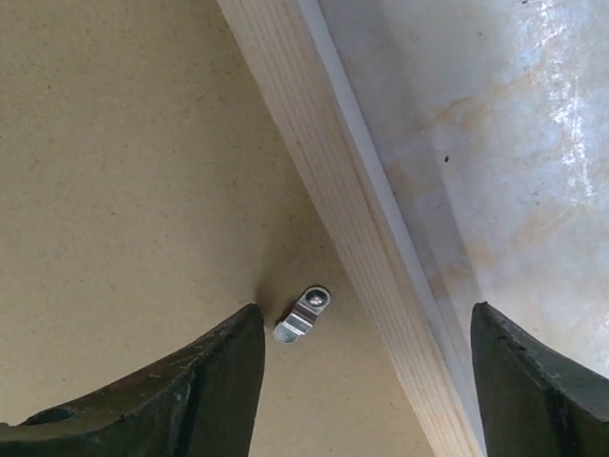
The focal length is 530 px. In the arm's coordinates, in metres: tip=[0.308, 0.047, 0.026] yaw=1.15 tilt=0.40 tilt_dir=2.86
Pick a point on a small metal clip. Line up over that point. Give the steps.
Small metal clip: pixel (302, 314)
Where the gripper would land: (367, 313)
Error right in the image ≈ -0.019 m
Error up in the image ≈ -0.005 m
Image right, in the arm's axes = (cos(yaw), sin(yaw)) = (cos(1.15), sin(1.15)) = (0.408, 0.913)
Image up, in the arm's axes = (-sin(yaw), cos(yaw)) = (-0.913, 0.408)
Move = error right * image right + error up * image up = -0.019 * (0.408, 0.913) + (-0.005) * (-0.913, 0.408) = (-0.003, -0.019) m
New position = tip + move = (0.308, 0.047) + (-0.003, -0.019) = (0.305, 0.028) m
Length of the move = sqrt((-0.003)^2 + (-0.019)^2) = 0.019 m
Lined up already (within 0.02 m)? 0.019 < 0.02, so yes
